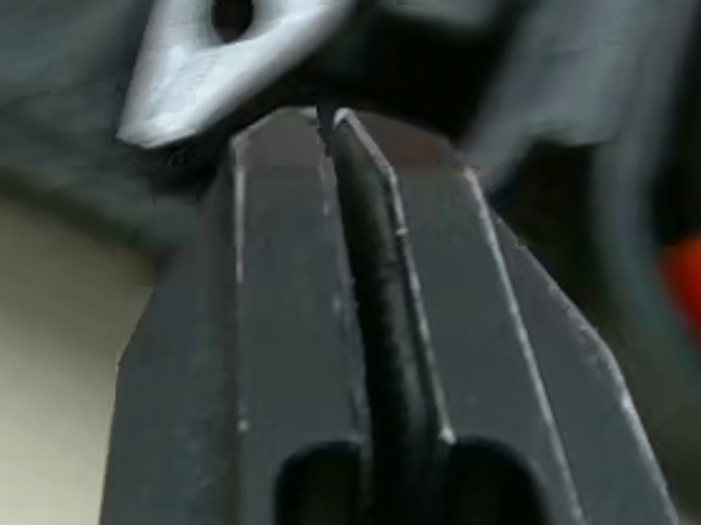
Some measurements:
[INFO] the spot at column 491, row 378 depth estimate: 6.2 centimetres
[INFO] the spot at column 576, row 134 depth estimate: 11.1 centimetres
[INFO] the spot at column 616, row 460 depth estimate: 6.1 centimetres
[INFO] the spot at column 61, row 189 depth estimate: 11.0 centimetres
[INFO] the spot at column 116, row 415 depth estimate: 6.2 centimetres
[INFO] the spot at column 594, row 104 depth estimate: 11.3 centimetres
